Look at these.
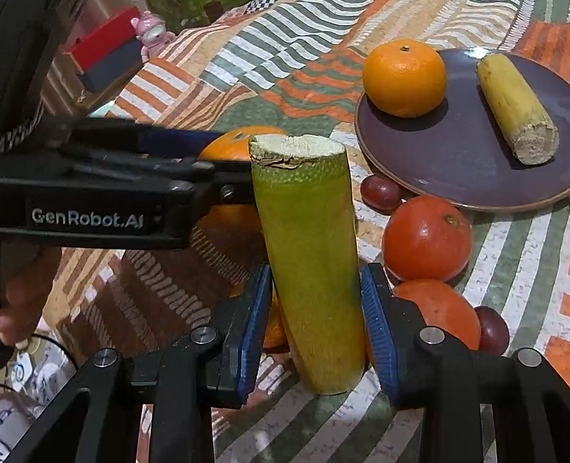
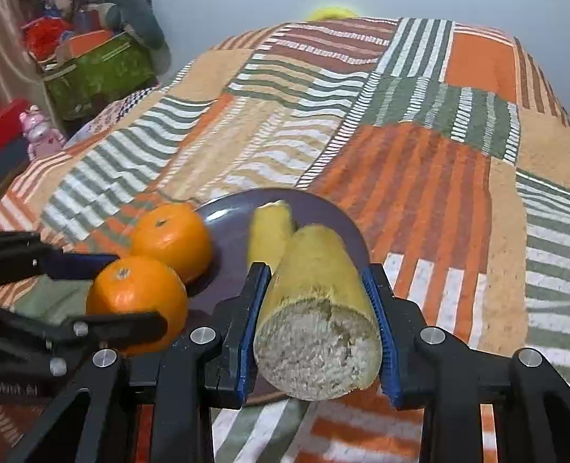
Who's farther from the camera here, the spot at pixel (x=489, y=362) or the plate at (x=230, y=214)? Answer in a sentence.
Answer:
Depth comparison of the spot at pixel (x=489, y=362) and the plate at (x=230, y=214): the farther is the plate at (x=230, y=214).
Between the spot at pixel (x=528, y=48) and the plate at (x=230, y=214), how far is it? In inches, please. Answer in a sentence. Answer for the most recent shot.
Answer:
Taking depth into account, the plate at (x=230, y=214) and the spot at pixel (x=528, y=48) are 50.8 in apart.
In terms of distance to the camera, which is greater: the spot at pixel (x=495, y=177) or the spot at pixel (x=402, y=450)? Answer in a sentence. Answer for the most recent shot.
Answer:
Measured from the camera, the farther of the spot at pixel (x=495, y=177) and the spot at pixel (x=402, y=450) is the spot at pixel (x=495, y=177).
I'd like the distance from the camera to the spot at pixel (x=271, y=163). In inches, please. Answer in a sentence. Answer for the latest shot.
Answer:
The range from the camera to the spot at pixel (x=271, y=163) is 13.6 in.
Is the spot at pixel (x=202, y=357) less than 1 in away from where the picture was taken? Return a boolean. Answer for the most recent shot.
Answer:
False
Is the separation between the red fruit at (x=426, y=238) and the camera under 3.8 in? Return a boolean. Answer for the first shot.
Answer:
False
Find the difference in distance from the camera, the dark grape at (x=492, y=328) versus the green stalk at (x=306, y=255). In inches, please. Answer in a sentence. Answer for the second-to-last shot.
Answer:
The offset in depth of the dark grape at (x=492, y=328) relative to the green stalk at (x=306, y=255) is 1.0 in.
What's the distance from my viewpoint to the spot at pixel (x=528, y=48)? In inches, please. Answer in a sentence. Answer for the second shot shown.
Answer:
The depth of the spot at pixel (x=528, y=48) is 33.5 in.
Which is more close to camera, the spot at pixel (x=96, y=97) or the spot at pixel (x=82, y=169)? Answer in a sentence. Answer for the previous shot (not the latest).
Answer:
Of the two, the spot at pixel (x=96, y=97) and the spot at pixel (x=82, y=169), the one nearest the camera is the spot at pixel (x=82, y=169).
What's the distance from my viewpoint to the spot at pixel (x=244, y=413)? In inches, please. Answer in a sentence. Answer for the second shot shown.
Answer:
By my estimate, the spot at pixel (x=244, y=413) is 7.0 in from the camera.
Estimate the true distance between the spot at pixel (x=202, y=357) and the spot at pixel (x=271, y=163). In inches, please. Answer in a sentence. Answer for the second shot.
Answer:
Taking depth into account, the spot at pixel (x=202, y=357) and the spot at pixel (x=271, y=163) are 11.3 in apart.
